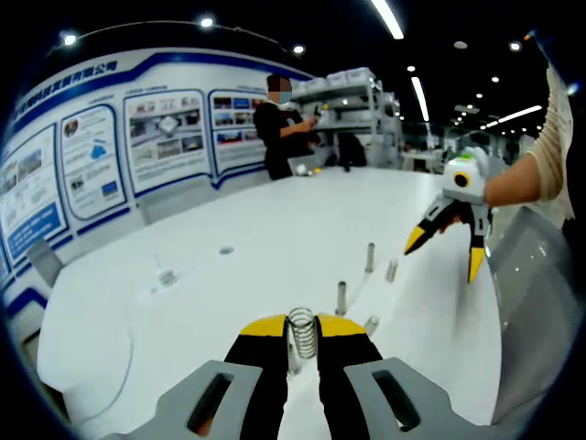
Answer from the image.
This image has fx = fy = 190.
Q1. Check if the surface at (186, 74) is closer to camera than the surface at (289, 390).
(1) Yes (2) No
A1. 2

Q2. Check if the surface at (301, 175) is closer to camera than the surface at (226, 231).
(1) Yes (2) No
A2. 2

Q3. Check if the surface at (167, 289) is closer to camera than the surface at (446, 202).
(1) No (2) Yes
A3. 1

Q4. camera to the surface at (211, 113) distance pls
(1) 1113.1 cm (2) 183.4 cm (3) 610.3 cm (4) 334.6 cm
A4. 2

